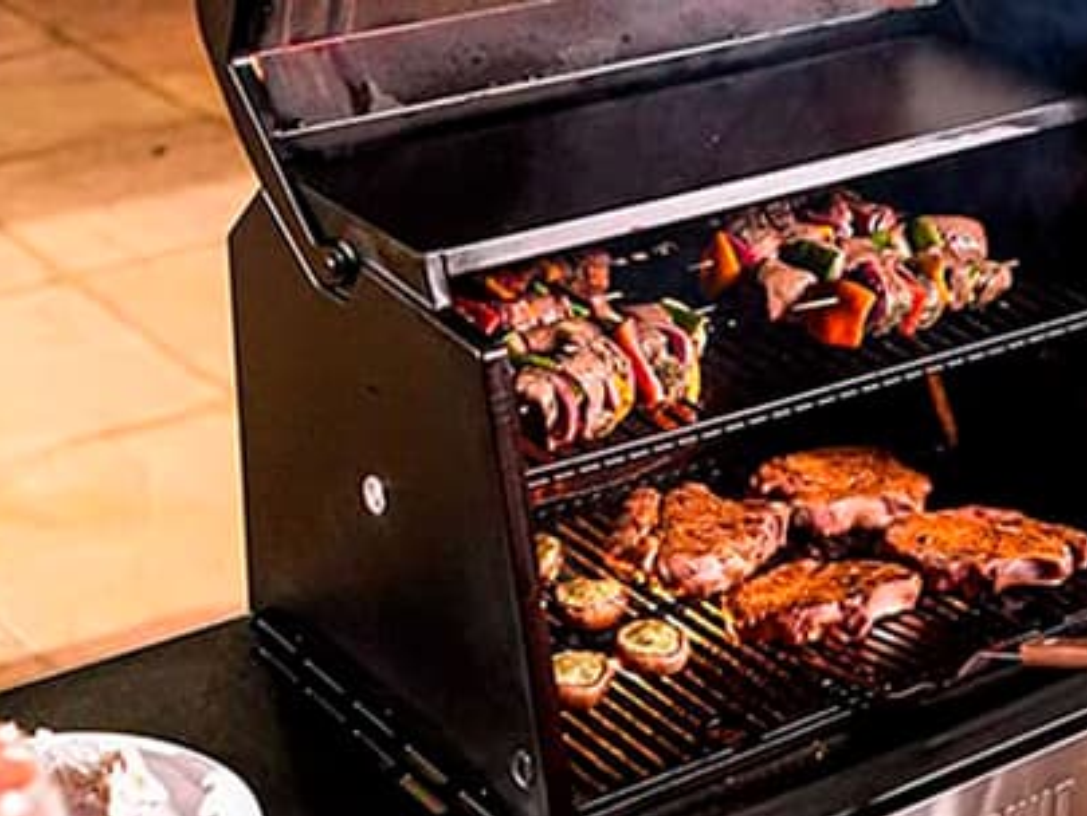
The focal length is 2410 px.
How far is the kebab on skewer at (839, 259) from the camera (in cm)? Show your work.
Opposite edges: (717, 230), (1009, 291)
Real span ≈ 29.1 cm
Span in the image = sqrt((1009 - 717)^2 + (291 - 230)^2) = 298 px
Distance = focal length * real span / span in the image = 2410 * 29.1 / 298 = 235.3 cm
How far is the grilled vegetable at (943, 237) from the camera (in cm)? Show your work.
Opposite edges: (907, 228), (989, 239)
Real span ≈ 8.2 cm
Span in the image = sqrt((989 - 907)^2 + (239 - 228)^2) = 83 px
Distance = focal length * real span / span in the image = 2410 * 8.2 / 83 = 238.1 cm
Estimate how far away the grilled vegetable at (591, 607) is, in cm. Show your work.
Opposite edges: (553, 600), (629, 600)
Real span ≈ 7.2 cm
Span in the image = 629 - 553 = 76 px
Distance = focal length * real span / span in the image = 2410 * 7.2 / 76 = 228.3 cm
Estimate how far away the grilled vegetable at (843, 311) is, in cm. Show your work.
Opposite edges: (852, 280), (830, 347)
Real span ≈ 6.6 cm
Span in the image = sqrt((852 - 830)^2 + (347 - 280)^2) = 71 px
Distance = focal length * real span / span in the image = 2410 * 6.6 / 71 = 224.0 cm
